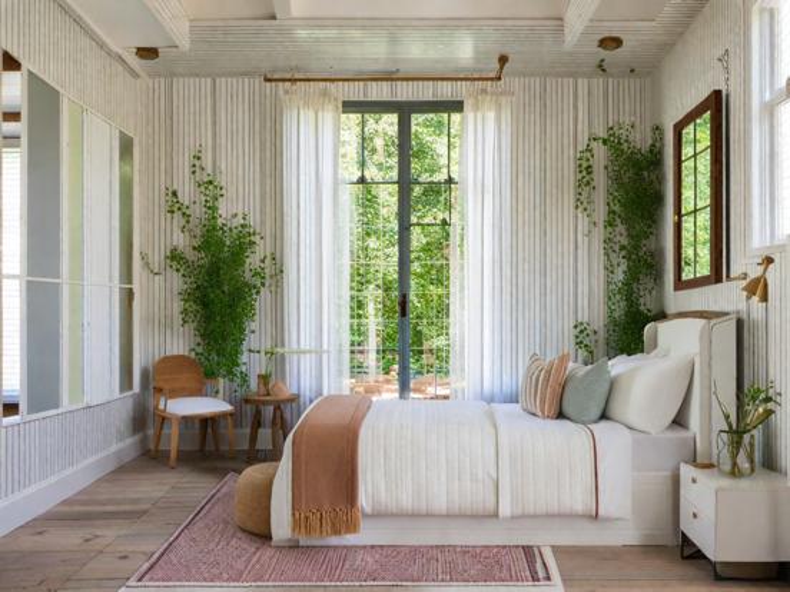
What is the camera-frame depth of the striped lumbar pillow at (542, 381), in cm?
412.9
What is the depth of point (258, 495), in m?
3.807
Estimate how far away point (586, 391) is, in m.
3.955
